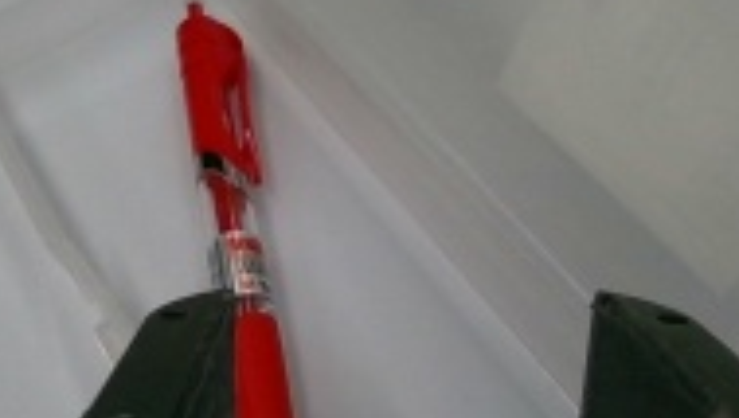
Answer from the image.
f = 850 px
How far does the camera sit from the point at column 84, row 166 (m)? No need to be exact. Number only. 0.20
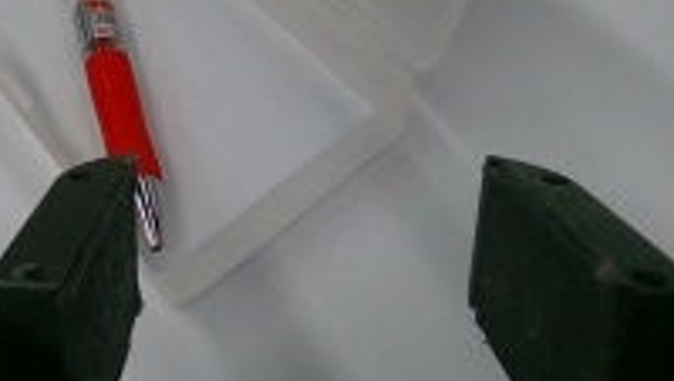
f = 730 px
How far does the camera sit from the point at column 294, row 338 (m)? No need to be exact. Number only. 0.15
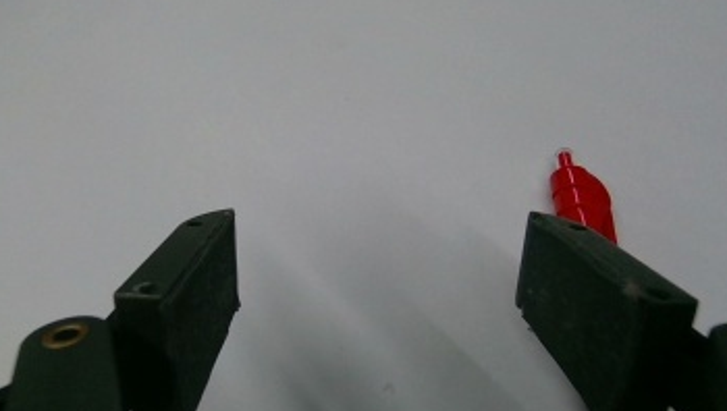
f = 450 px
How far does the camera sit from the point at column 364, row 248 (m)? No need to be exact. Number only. 0.14
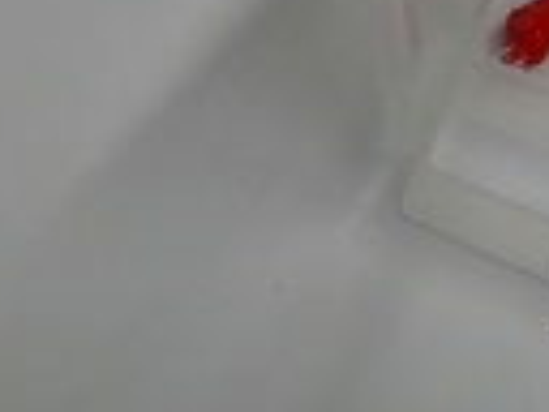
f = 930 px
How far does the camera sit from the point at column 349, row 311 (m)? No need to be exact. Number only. 0.22
